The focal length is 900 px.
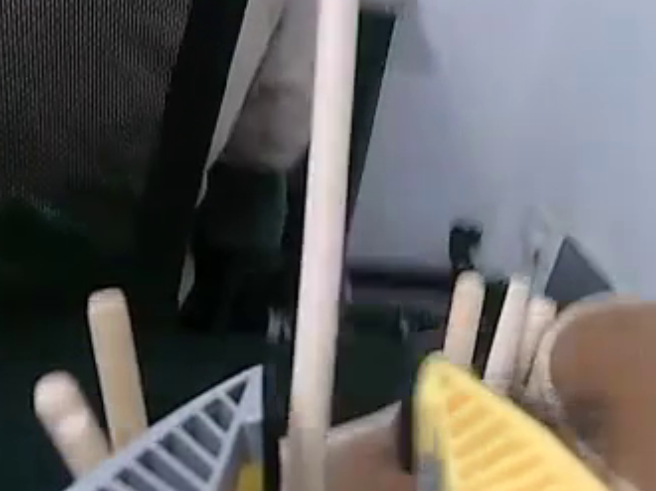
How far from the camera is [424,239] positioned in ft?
5.210

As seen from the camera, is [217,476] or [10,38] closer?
[217,476]

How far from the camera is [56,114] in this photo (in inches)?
19.78

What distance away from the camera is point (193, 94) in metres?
0.514

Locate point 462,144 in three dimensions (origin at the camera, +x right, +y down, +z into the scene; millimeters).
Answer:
(224, -169, 1503)

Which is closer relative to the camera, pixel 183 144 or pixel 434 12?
pixel 183 144

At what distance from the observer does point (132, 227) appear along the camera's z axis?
0.561 metres

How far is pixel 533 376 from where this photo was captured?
158 millimetres

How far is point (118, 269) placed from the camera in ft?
1.877

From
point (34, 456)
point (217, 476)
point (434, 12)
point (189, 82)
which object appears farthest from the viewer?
point (434, 12)

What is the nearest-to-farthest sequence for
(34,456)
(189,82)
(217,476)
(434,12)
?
(217,476), (34,456), (189,82), (434,12)

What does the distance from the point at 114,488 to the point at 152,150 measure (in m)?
0.448

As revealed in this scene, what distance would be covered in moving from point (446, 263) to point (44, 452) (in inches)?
50.31

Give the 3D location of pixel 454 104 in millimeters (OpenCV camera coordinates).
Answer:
(208, -232, 1479)

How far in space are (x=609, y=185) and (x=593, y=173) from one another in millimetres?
43

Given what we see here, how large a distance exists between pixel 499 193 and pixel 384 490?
1.341m

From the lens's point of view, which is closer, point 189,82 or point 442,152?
point 189,82

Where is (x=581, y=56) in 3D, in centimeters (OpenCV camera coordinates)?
(35.6, -26.5, 126.4)

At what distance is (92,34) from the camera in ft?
1.570

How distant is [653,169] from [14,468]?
3.053 feet

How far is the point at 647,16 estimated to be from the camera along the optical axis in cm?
112.7

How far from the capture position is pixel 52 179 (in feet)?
1.733

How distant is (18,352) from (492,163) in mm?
1182
